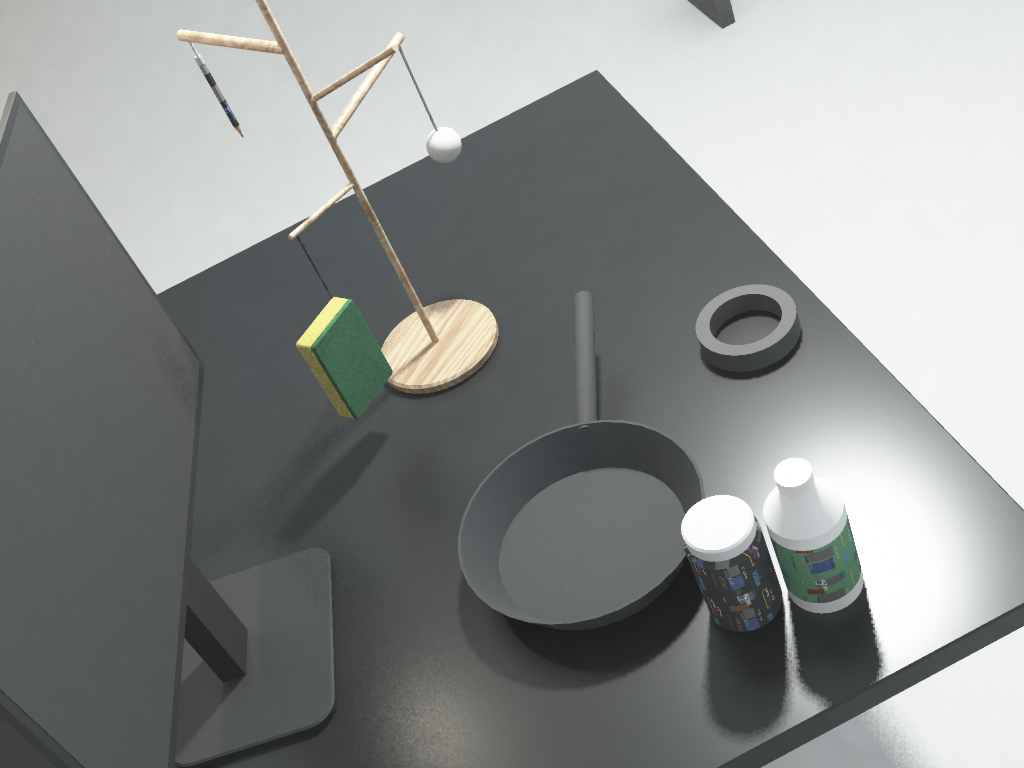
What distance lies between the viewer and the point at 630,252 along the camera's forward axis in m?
1.569

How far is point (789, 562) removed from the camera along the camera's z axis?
1.105 m

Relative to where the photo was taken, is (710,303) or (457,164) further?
(457,164)

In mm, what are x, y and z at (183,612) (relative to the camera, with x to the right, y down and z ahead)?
(-290, 201, 1183)

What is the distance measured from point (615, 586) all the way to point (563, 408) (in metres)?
0.254

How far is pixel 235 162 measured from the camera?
350.4 cm

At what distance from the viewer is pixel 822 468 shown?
1250 mm

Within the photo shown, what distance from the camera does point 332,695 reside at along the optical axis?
4.079ft

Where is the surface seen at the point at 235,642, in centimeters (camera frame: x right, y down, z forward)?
(-26.7, 25.0, 129.7)

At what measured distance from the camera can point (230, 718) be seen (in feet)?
4.147

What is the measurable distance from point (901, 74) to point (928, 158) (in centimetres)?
30.4

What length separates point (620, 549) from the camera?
125.7 cm

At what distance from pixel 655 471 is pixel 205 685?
0.484 m

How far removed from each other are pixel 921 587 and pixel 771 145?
70.85 inches

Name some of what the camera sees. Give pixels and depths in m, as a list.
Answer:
- sponge [345,357]: 1.391 m
- jar [731,563]: 1.086 m

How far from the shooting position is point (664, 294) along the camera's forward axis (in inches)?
58.91

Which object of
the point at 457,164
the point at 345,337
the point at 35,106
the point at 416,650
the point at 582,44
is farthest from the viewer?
the point at 35,106

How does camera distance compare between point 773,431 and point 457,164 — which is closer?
point 773,431
